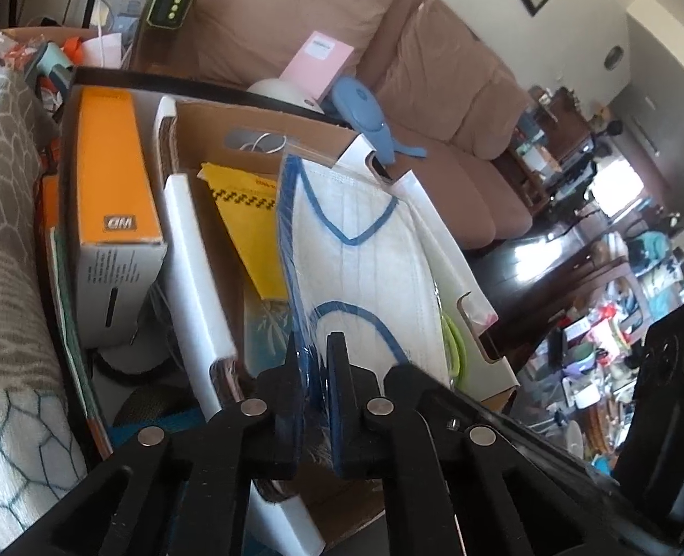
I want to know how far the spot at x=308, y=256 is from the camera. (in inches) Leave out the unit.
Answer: 6.3
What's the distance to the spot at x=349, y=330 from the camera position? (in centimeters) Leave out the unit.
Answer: 14.7
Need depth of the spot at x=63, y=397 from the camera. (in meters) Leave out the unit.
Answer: 0.135
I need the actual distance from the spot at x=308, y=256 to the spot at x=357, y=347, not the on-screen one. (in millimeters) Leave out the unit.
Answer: 50
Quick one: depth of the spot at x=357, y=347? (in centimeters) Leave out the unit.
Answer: 14.4
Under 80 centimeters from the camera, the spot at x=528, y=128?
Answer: No
